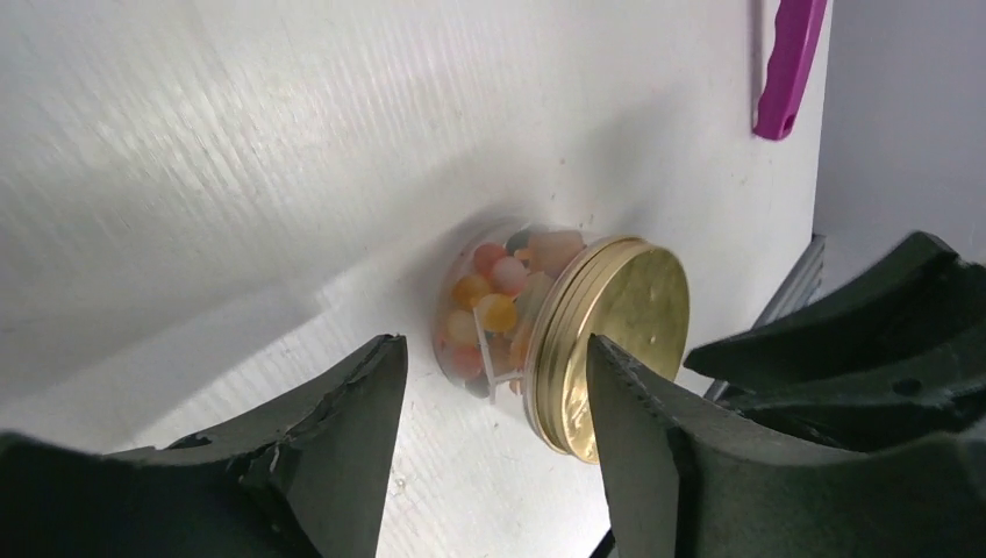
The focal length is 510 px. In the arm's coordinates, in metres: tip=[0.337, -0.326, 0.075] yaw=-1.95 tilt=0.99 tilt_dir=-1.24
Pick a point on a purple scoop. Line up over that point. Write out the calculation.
Purple scoop: pixel (774, 98)
Going straight down, the gripper lands at: (389, 307)
Error right in the image ~ 0.320 m
Error up in the image ~ 0.085 m
Image right, in the arm's axes = (cos(yaw), sin(yaw)) = (cos(-1.95), sin(-1.95)) = (-0.370, -0.929)
Image up, in the arm's axes = (-sin(yaw), cos(yaw)) = (0.929, -0.370)
Move = error right * image right + error up * image up = 0.320 * (-0.370, -0.929) + 0.085 * (0.929, -0.370) = (-0.039, -0.329) m
Goal = tip + move = (0.337, -0.326) + (-0.039, -0.329) = (0.298, -0.655) m
Length of the move = sqrt((-0.039)**2 + (-0.329)**2) = 0.331 m
Lined up before the move (within 0.02 m)? 0.331 >= 0.02, so no
